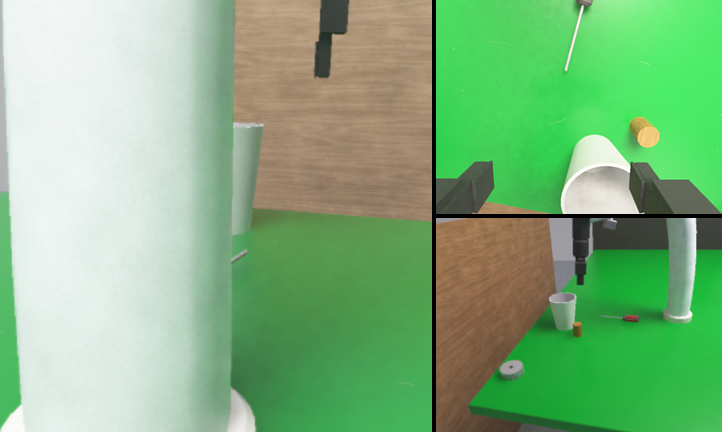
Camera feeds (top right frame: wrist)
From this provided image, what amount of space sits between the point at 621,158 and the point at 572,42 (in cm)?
14.4

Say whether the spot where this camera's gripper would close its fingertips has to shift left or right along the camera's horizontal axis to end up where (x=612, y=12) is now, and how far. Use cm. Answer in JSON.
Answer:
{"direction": "right", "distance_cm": 5.2}

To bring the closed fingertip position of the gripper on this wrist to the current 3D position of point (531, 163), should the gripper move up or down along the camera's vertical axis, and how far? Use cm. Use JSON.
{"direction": "down", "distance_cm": 3.1}

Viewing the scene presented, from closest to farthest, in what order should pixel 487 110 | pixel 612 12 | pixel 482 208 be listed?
pixel 612 12, pixel 487 110, pixel 482 208

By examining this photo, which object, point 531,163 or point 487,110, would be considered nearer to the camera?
point 487,110

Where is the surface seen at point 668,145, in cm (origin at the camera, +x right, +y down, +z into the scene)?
(12.7, 5.5, 31.6)

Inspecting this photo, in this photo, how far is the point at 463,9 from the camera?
26.3 cm

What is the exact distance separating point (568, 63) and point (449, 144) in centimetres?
19.7

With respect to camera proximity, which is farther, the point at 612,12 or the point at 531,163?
the point at 531,163

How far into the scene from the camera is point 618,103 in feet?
0.98

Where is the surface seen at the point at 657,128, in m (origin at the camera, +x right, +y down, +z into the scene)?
(0.108, 0.030, 0.309)

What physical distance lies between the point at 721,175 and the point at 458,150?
0.38 m

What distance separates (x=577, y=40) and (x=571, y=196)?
18.4 cm

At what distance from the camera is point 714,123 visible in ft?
1.02

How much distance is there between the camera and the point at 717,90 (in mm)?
298

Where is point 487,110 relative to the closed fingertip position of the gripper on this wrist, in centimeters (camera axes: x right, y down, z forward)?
(-10.8, -4.3, 13.5)

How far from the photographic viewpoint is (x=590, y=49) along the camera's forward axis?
279mm

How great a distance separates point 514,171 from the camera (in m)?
0.32

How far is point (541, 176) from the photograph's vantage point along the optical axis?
32.2 cm

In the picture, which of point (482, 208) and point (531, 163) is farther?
point (482, 208)

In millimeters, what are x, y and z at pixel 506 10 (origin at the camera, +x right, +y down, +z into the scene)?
(-86, -115, 264)

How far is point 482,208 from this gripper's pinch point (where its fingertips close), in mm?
744

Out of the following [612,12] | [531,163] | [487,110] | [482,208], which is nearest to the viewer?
[612,12]

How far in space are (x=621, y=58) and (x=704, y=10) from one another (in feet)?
0.37

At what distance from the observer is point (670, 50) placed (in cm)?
28.3

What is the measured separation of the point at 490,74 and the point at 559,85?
0.09 m

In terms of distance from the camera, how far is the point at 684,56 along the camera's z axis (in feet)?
0.94
